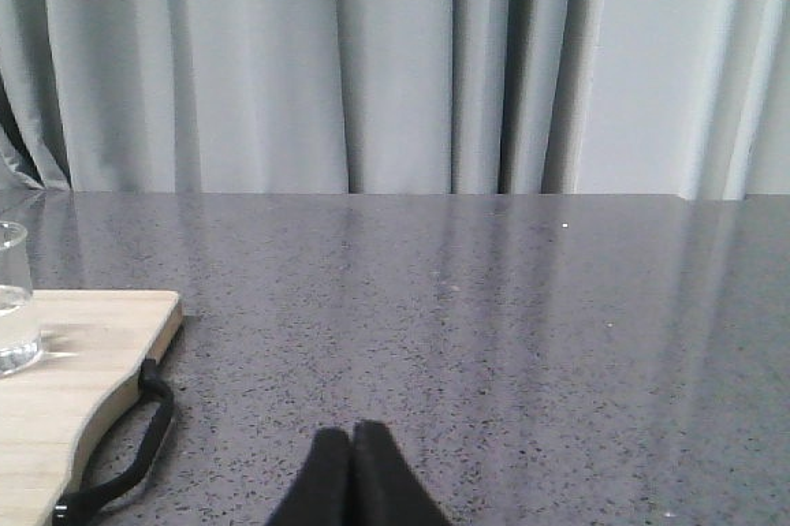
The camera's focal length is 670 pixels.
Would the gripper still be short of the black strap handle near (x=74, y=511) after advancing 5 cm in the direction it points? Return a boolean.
True

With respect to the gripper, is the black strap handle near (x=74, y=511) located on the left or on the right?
left

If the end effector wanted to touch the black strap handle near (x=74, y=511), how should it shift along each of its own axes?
9.6 cm to the left, 8.0 cm down and 9.2 cm forward

